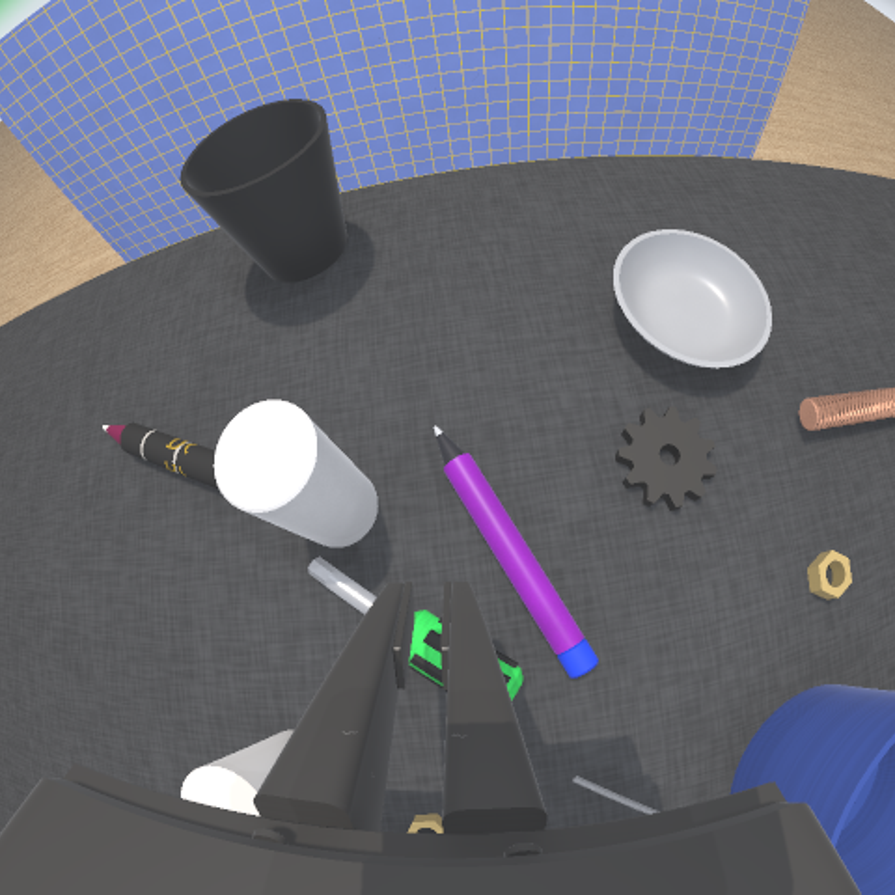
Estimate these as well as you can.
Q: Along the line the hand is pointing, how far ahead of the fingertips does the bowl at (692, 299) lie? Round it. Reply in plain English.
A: Roughly 12 centimetres.
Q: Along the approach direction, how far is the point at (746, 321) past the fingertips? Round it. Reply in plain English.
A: The point at (746, 321): 10 centimetres.
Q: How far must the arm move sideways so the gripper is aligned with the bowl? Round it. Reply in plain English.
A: Close to 13 centimetres right.
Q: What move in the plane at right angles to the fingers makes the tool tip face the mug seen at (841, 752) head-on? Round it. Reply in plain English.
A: Go 14 centimetres right and 5 centimetres down.
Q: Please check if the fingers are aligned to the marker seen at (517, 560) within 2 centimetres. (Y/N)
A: N.
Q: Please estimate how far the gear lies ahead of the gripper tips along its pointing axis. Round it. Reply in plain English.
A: Roughly 7 centimetres ahead of the tips.
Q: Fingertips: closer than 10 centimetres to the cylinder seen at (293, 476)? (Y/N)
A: Y.
